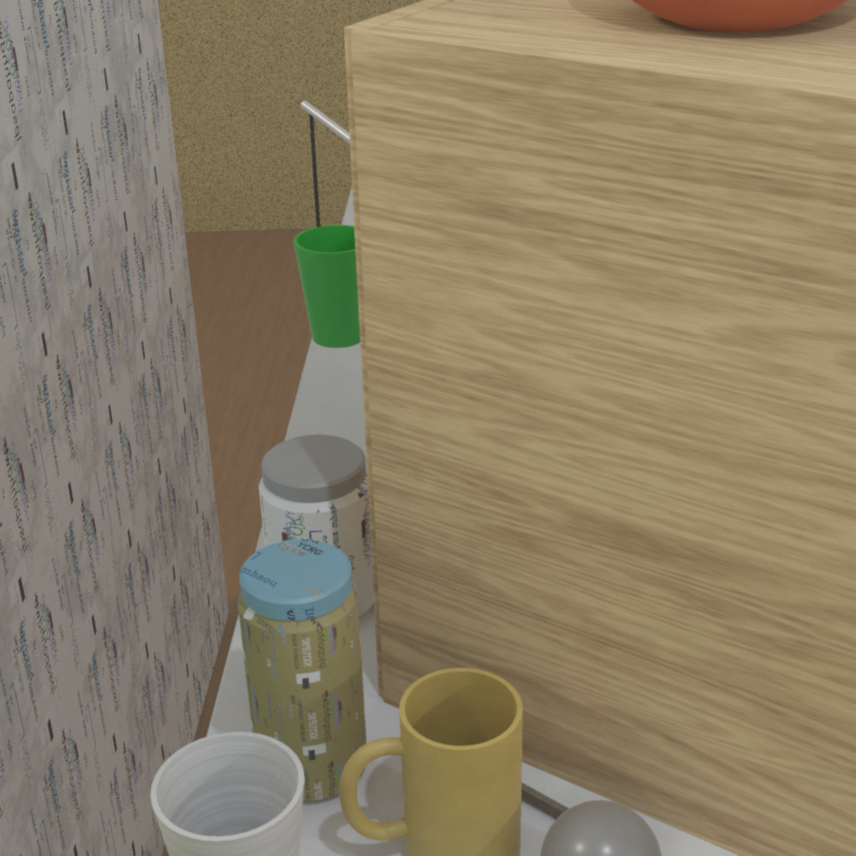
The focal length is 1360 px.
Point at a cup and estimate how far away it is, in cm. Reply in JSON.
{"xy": [329, 283], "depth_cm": 116.3}
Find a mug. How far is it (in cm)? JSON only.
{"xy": [447, 778], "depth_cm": 73.0}
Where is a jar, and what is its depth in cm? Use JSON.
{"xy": [304, 656], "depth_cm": 77.6}
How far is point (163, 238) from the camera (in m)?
1.831
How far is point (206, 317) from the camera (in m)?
3.345
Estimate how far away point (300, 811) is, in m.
0.714
